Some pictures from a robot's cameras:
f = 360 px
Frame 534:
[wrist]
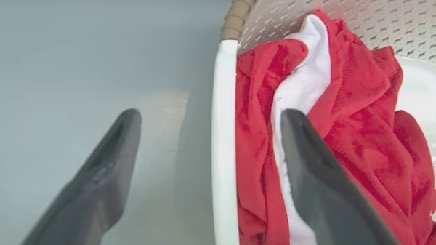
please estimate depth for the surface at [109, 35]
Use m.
0.322 m.

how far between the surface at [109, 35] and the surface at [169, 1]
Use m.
It comes to 0.065 m.

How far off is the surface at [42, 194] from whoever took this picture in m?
The camera is 0.291 m from the surface at [42, 194].

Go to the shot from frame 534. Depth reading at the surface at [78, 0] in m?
Estimated at 0.320 m.

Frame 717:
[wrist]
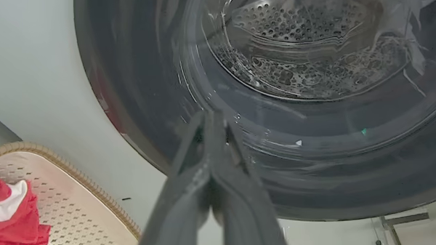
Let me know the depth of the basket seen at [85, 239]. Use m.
Roughly 0.531 m from the viewpoint.

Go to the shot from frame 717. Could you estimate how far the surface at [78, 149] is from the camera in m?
The depth is 0.538 m.

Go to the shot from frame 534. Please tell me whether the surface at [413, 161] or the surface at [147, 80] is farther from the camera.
The farther one is the surface at [147, 80].

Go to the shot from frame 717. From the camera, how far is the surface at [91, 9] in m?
0.349 m, roughly.

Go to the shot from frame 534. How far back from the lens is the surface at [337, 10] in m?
Depth: 0.253 m.

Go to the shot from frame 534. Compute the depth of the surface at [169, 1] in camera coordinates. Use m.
Around 0.333 m.

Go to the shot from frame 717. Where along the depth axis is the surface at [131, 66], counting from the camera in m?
Around 0.390 m.

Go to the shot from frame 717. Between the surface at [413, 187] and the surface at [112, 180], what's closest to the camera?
Going with the surface at [413, 187].

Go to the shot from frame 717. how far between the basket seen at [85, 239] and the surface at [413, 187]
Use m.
Roughly 0.456 m.

